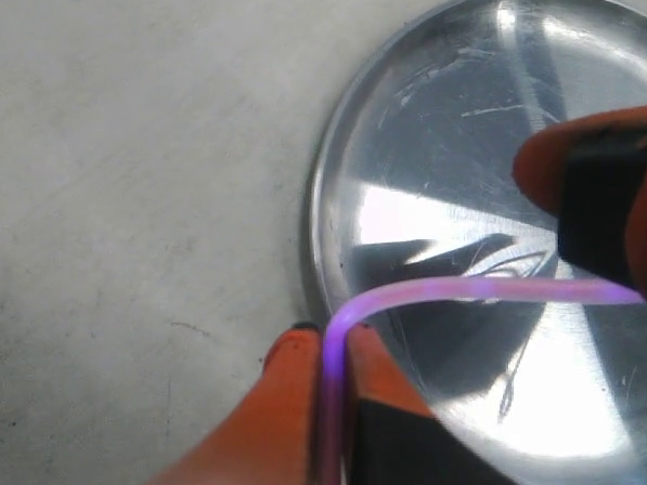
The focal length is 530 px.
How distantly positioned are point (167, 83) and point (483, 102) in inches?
6.29

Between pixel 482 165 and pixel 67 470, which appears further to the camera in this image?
pixel 482 165

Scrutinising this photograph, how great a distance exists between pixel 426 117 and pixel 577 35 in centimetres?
10.1

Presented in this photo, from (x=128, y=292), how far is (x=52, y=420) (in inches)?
2.28

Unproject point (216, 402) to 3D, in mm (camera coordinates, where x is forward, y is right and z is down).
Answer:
(235, -46, 69)

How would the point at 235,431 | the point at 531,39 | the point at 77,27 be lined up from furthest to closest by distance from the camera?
the point at 531,39
the point at 77,27
the point at 235,431

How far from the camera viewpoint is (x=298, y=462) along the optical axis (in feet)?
0.223

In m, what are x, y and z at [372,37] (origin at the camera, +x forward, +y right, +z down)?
(0.271, 0.025, -0.106)

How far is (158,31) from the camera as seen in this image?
9.98 inches

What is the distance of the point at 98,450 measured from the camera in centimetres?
22.5

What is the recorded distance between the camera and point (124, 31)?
0.823 ft

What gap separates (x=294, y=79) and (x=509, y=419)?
19.3cm

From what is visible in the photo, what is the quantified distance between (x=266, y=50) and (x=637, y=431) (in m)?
0.261

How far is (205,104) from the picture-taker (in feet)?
0.827

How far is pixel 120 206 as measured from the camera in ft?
0.786

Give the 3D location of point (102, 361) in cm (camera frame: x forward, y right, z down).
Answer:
(23.0, -9.3, 5.0)

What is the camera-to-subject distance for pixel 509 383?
259mm

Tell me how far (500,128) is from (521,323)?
10.0 centimetres

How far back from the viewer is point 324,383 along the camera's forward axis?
98mm

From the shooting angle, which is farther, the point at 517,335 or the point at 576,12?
the point at 576,12

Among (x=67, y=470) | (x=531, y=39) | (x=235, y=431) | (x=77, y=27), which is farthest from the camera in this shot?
(x=531, y=39)

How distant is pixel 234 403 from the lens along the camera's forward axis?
23.6 cm
